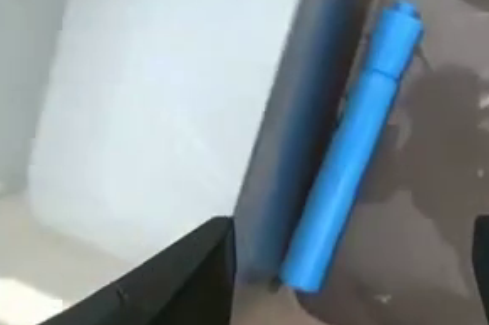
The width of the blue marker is 1.7cm.
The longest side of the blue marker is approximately 12.3cm.
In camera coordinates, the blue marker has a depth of 20.8cm.
